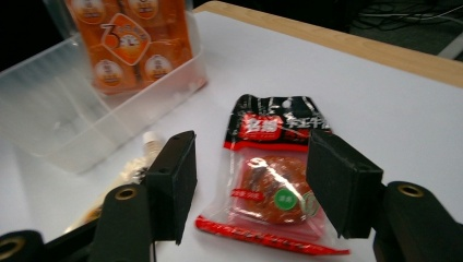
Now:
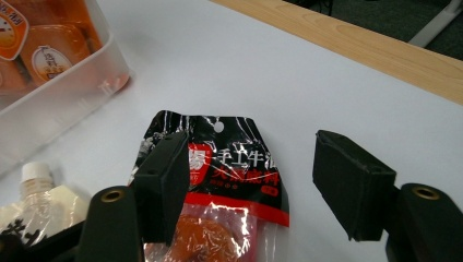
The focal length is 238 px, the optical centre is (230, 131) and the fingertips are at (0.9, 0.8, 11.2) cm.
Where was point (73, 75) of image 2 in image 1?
[174, 75]
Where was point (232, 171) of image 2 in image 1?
[299, 131]
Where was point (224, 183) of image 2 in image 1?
[294, 139]
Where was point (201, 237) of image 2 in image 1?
[286, 166]
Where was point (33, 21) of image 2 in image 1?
[153, 38]
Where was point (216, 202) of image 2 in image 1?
[291, 148]
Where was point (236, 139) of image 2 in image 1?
[299, 111]
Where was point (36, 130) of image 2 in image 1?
[143, 115]
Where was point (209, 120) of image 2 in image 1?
[278, 100]
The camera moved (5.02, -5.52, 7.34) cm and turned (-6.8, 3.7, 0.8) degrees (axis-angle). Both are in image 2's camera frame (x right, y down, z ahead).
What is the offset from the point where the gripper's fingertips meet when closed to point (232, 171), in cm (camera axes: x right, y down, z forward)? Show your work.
In image 1: (299, 131)
Lens distortion: small
Without the rotation = (299, 131) rotated by (6.8, -3.7, -0.8) degrees = (283, 102)
Disparity in y = 102 - 171 = -69 px
Pixels from centre = 102 - 131 = -29 px
Depth = (focal length × move down - pixels from centre × move ahead) / disparity = (238 × (-5.52) - (-29) × 7.34) / (-69) = (-1313.76 - (-212.86)) / (-69) = -1100.9 / (-69) = 16.0 cm
Right of the camera = (x - centre x) × depth / focal length = (232 - 230) × 16.0 / 238 = 0.1 cm
Down from the camera = (y - centre y) × depth / focal length = (171 - 131) × 16.0 / 238 = 2.7 cm
Offset = (right, down, depth) - fingertips = (0.1, 2.7, 16.0) - (0.9, 0.8, 11.2) = (-0.8, 1.9, 4.8) cm
Is that point where the fingertips would close? no
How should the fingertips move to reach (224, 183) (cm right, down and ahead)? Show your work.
In image 1: (294, 139)
Lens distortion: small
Without the rotation = (294, 139) rotated by (6.8, -3.7, -0.8) degrees = (278, 110)
Disparity in y = 110 - 183 = -73 px
Pixels from centre = 110 - 131 = -21 px
Depth = (focal length × move down - pixels from centre × move ahead) / disparity = (238 × (-5.52) - (-21) × 7.34) / (-73) = (-1313.76 - (-154.14)) / (-73) = -1159.62 / (-73) = 15.9 cm
Right of the camera = (x - centre x) × depth / focal length = (224 - 230) × 15.9 / 238 = -0.4 cm
Down from the camera = (y - centre y) × depth / focal length = (183 - 131) × 15.9 / 238 = 3.5 cm
Offset = (right, down, depth) - fingertips = (-0.4, 3.5, 15.9) - (0.9, 0.8, 11.2) = (-1.3, 2.7, 4.7) cm
Is that point where the fingertips would close? no
